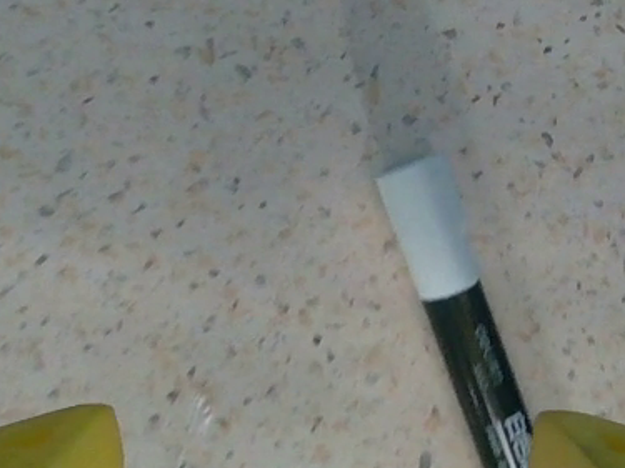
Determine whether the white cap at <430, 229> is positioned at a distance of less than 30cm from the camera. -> Yes
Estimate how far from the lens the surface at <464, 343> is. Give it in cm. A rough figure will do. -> Approximately 15cm
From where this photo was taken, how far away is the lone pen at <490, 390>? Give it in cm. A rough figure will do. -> Approximately 15cm
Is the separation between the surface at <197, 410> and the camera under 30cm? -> Yes
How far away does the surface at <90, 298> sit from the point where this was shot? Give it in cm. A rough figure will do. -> Approximately 15cm
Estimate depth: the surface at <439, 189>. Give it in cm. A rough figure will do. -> Approximately 15cm
